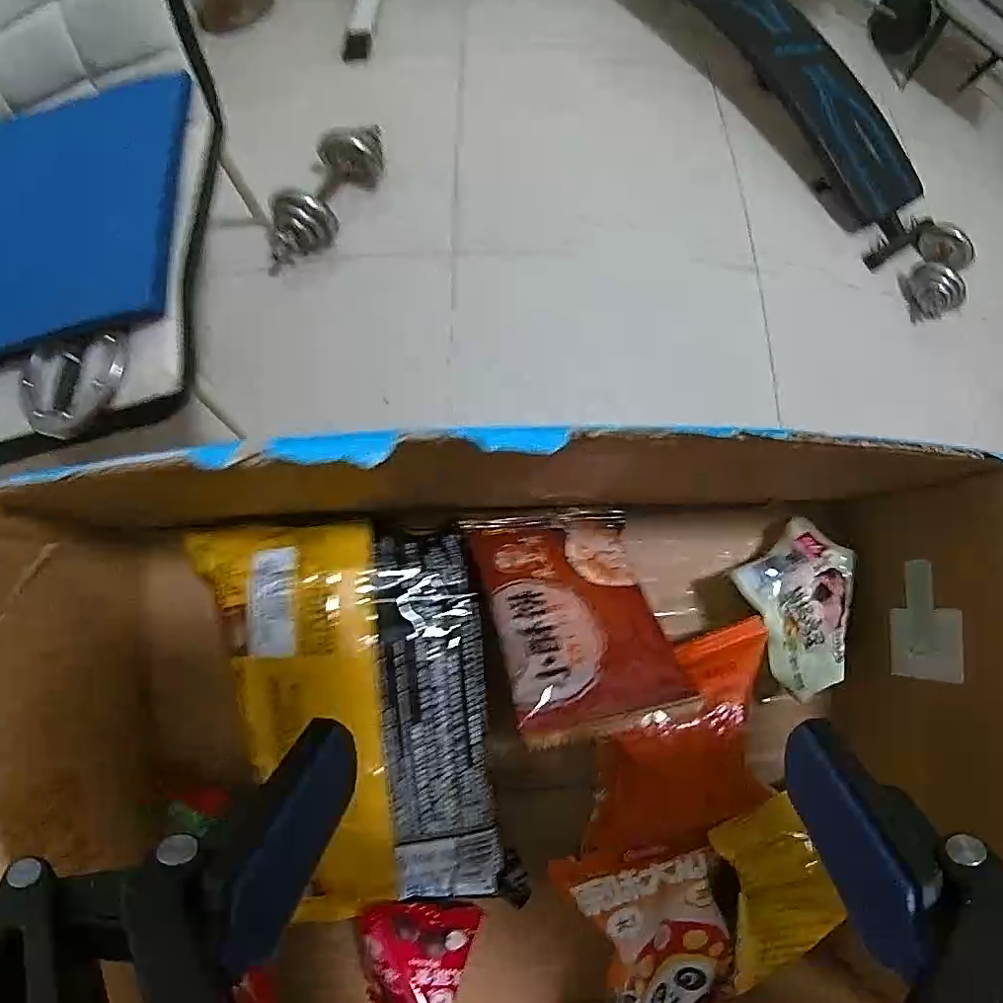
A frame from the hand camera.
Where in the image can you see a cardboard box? (60, 655)
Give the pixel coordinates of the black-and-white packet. (430, 704)
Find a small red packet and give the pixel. (416, 965)
